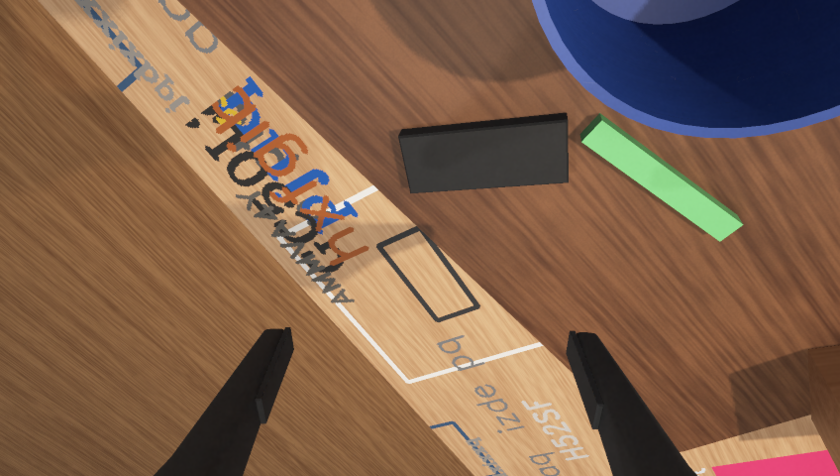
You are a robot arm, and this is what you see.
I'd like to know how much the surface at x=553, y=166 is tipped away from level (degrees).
0°.
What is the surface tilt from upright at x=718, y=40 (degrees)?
6°.
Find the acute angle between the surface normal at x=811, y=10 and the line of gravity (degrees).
84°.
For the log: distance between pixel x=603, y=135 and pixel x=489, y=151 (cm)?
4 centimetres.
